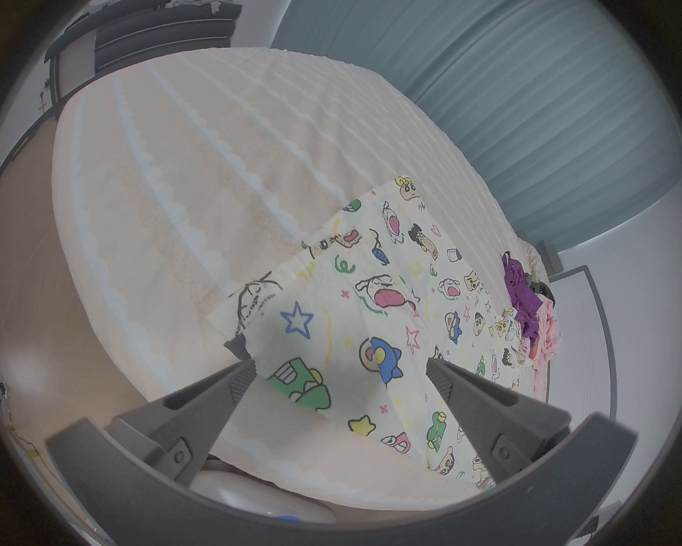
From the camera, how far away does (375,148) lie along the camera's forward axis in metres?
0.301

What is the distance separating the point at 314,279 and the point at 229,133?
199mm

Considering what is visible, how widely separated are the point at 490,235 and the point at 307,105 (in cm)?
62.8

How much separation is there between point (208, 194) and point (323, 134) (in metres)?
0.201

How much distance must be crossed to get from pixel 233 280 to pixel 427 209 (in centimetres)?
30.7

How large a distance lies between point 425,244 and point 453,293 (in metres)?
0.087

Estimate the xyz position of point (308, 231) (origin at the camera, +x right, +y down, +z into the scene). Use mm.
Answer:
(-31, -40, 172)

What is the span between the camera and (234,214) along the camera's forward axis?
0.140 metres

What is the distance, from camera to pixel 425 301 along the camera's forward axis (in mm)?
207

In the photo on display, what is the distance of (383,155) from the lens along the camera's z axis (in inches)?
11.96

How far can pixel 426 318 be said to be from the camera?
0.198 m

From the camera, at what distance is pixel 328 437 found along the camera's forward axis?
0.112m

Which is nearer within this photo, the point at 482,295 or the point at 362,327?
the point at 362,327

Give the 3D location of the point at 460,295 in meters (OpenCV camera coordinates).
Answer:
(0.189, 0.036, 0.260)

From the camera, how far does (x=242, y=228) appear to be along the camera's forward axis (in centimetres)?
14.0

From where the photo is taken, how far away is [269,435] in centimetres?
9.6

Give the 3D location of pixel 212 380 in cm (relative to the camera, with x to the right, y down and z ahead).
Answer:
(-5.3, 4.5, 6.0)

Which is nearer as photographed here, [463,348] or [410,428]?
[410,428]

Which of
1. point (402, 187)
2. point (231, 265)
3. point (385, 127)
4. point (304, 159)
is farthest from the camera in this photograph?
point (385, 127)

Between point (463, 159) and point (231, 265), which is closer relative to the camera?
point (231, 265)

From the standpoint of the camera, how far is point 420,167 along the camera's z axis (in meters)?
0.375

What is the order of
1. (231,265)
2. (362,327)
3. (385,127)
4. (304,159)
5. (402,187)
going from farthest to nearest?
(385,127) → (402,187) → (304,159) → (362,327) → (231,265)

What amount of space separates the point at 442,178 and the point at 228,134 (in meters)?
0.502
